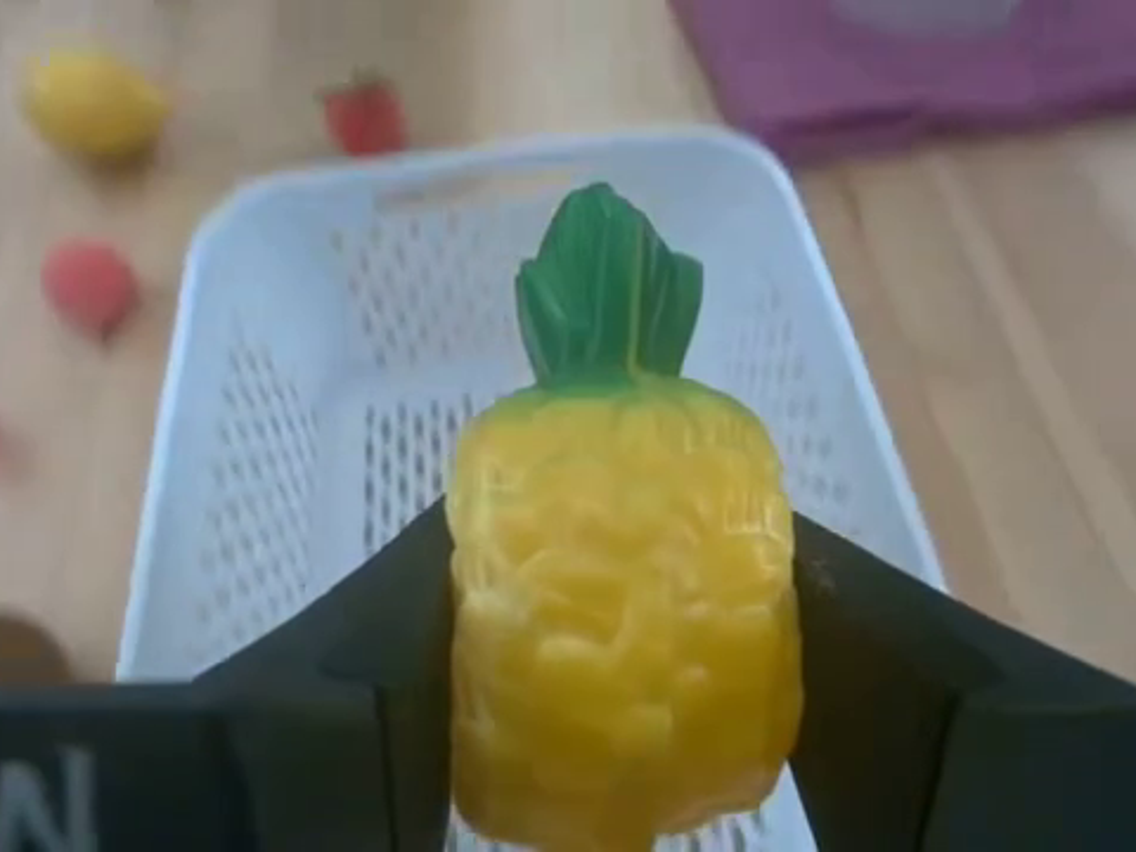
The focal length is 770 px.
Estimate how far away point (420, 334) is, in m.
0.252
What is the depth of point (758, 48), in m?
0.346
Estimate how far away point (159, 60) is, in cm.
38.2
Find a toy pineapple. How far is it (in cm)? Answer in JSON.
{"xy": [618, 507], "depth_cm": 8.3}
